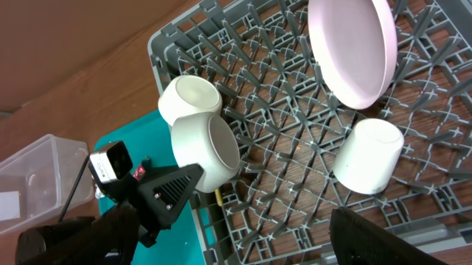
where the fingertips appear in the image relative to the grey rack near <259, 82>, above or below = below
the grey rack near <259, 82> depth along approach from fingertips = 39 centimetres
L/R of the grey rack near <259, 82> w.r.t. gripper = right
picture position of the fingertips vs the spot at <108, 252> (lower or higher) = higher
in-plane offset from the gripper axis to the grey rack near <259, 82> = 5 centimetres right and 4 centimetres down
